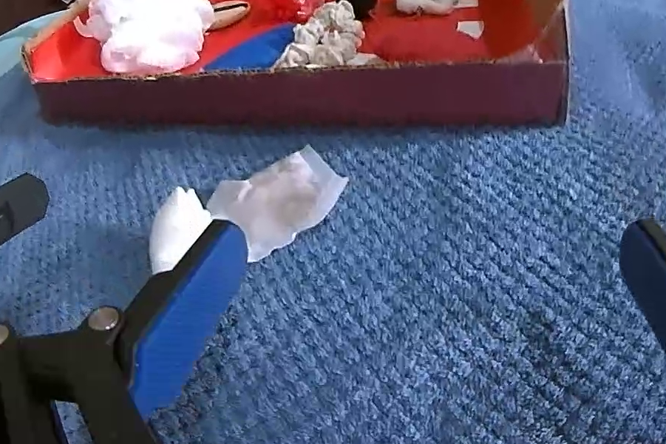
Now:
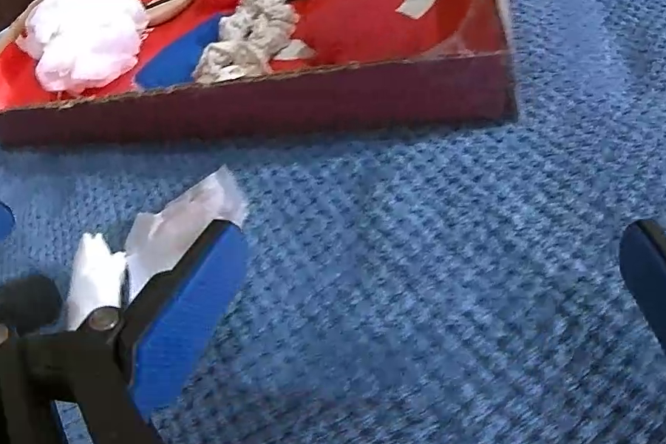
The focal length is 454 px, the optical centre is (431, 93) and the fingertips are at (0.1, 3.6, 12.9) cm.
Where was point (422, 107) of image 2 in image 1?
[490, 107]
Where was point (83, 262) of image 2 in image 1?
[173, 212]
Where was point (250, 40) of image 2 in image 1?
[326, 46]
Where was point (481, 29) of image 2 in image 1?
[551, 42]
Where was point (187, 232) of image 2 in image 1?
[278, 197]
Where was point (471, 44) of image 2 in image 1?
[542, 53]
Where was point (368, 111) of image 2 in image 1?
[443, 108]
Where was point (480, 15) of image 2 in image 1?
[552, 30]
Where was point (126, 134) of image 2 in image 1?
[197, 115]
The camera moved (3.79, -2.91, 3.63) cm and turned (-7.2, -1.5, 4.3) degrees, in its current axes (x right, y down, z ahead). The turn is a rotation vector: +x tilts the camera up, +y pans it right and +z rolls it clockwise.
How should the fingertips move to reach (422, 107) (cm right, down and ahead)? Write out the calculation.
Match in image 1: (490, 107)
Lens distortion: small
Without the rotation = (490, 107) rotated by (7.2, 1.5, -4.3) degrees = (501, 45)
Parallax in x = 501 - 422 = 79 px
Pixels from centre = 501 - 431 = 70 px
Depth = (focal length * move right - pixels from centre * move ahead) / parallax = (454 * 3.79 - 70 * 3.63) / 79 = (1720.66 - 254.1) / 79 = 1466.56 / 79 = 18.6 cm
Right of the camera = (x - centre x) * depth / focal length = (422 - 431) * 18.6 / 454 = -0.4 cm
Down from the camera = (y - centre y) * depth / focal length = (107 - 93) * 18.6 / 454 = 0.6 cm
Offset = (right, down, depth) - fingertips = (-0.4, 0.6, 18.6) - (0.1, 3.6, 12.9) = (-0.5, -3.0, 5.7) cm
Would the fingertips close on that exact spot? no
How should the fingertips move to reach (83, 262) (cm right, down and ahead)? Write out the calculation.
Match in image 1: (173, 212)
Lens distortion: too large to triangulate
Depth by eye: about 13.0 cm
Right of the camera: about -13.7 cm
Down from the camera: about 6.6 cm
Offset = (right, down, depth) - fingertips = (-13.7, 6.6, 13.0) - (0.1, 3.6, 12.9) = (-13.8, 3.0, 0.1) cm
Would the fingertips close on that exact spot? no
